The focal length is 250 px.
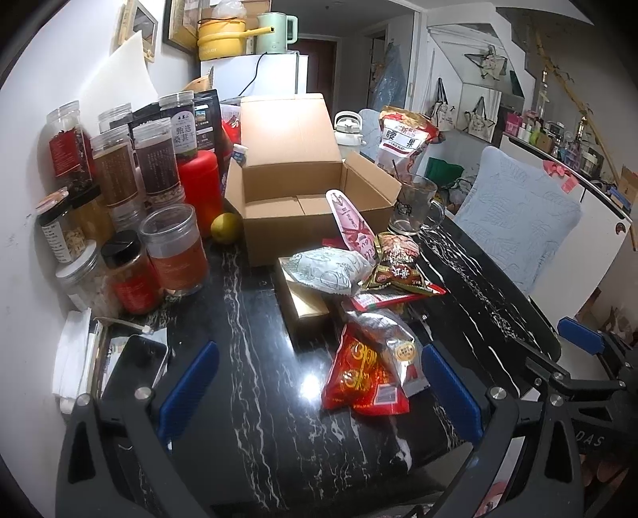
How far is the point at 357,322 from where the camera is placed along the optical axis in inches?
9.90

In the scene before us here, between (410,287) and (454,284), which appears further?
(454,284)

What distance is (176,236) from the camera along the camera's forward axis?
0.266 meters

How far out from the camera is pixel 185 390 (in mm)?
71

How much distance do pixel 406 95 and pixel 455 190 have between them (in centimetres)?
97.4

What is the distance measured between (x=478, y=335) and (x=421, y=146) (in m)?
0.444

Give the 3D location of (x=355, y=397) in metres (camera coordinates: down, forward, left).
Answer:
(0.124, 0.212, -0.037)

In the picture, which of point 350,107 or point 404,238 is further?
point 350,107

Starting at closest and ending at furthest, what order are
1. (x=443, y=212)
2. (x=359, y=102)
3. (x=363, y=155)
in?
(x=443, y=212)
(x=363, y=155)
(x=359, y=102)

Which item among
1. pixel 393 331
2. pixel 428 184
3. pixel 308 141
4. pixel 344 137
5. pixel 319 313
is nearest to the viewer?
pixel 393 331

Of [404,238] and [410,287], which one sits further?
[404,238]

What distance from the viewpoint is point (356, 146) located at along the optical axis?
748mm

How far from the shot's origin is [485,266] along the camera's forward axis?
0.416 m

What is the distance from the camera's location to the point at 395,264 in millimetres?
277

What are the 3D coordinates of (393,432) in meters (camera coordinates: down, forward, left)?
(0.166, 0.200, -0.077)

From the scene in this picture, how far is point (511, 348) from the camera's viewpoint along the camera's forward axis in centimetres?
26.9

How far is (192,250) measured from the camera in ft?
0.966

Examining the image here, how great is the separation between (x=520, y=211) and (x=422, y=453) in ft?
2.603

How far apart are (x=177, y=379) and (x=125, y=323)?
0.978ft

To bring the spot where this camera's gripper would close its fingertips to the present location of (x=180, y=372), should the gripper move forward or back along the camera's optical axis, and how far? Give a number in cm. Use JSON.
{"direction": "back", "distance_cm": 5.5}

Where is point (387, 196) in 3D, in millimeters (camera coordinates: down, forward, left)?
(-124, 391, -118)

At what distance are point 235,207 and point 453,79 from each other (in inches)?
100.33

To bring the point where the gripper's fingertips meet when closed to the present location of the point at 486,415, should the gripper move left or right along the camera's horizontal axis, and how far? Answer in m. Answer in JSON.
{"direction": "right", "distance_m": 0.055}

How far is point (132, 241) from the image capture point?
240mm

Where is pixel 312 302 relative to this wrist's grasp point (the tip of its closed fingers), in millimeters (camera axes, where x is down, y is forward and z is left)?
(2, 139, 6)

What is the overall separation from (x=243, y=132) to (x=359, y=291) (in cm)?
47.0

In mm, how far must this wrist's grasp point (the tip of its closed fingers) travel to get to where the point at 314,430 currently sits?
143
